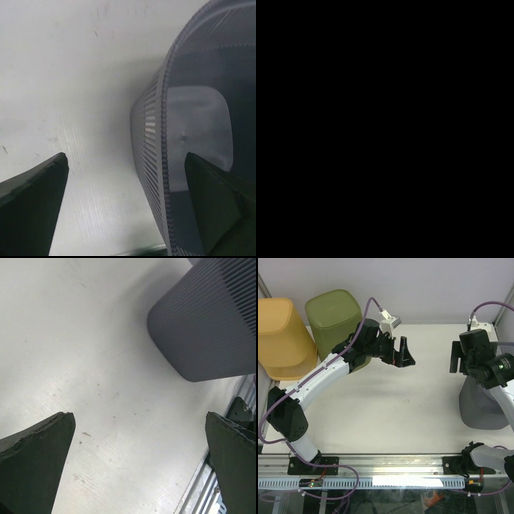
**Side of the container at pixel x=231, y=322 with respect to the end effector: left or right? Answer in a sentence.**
That's right.

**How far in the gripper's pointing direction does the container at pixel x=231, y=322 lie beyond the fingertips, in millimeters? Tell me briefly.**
218mm ahead.

